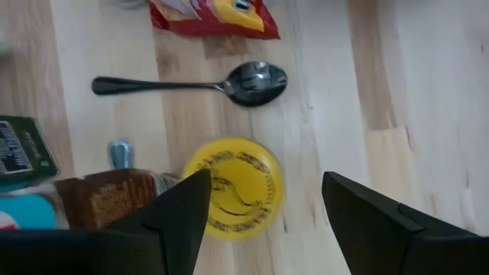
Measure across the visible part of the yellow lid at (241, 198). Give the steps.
Physical size ~ 4.9 cm
Edges: (214, 139), (258, 234)
Size in the image = sqrt((258 - 214)**2 + (234 - 139)**2) = 105 px
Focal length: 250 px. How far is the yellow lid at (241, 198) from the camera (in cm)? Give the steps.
Distance = focal length * physical size / size in the image = 250 * 4.9 / 105 = 11.7 cm
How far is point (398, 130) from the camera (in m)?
0.222
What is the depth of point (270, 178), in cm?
11.4
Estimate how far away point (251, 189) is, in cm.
11.4
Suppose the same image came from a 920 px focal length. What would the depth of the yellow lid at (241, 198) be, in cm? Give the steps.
Distance = focal length * physical size / size in the image = 920 * 4.9 / 105 = 42.9 cm
